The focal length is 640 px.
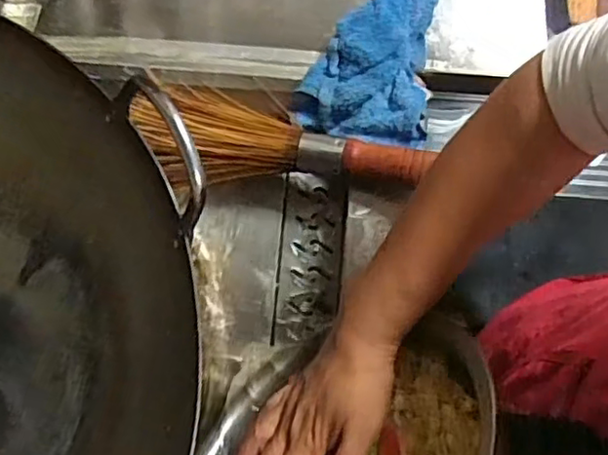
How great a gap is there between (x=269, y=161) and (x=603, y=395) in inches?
12.24

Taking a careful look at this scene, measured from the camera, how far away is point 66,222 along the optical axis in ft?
1.664

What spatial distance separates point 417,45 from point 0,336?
16.91 inches

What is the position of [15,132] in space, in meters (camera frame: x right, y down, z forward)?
(-0.223, -0.075, 0.506)

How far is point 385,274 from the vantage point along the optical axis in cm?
42.6

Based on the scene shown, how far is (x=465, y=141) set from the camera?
38.8cm

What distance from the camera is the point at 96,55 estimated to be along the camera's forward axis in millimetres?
593

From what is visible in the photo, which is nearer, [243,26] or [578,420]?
[578,420]

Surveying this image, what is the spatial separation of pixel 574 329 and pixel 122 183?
35.4cm

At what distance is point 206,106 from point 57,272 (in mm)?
180

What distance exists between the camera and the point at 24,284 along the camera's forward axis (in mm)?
517

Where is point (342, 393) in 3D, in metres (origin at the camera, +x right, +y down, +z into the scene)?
(0.026, 0.110, 0.441)

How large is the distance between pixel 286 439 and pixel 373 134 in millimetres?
263

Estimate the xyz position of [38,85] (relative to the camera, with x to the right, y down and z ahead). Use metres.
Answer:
(-0.198, -0.108, 0.484)

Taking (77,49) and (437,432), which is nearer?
(437,432)

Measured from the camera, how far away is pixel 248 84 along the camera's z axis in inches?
23.08

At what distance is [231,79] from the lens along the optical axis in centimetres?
58.7

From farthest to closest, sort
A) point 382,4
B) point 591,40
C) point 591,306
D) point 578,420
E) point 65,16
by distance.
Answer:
point 65,16
point 382,4
point 591,306
point 578,420
point 591,40

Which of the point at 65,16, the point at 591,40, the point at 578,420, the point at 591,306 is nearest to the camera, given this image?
the point at 591,40

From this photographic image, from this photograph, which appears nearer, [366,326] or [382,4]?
[366,326]

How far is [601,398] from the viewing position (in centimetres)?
39.1

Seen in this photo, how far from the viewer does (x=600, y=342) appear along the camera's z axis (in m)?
0.432

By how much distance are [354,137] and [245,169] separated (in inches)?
3.98
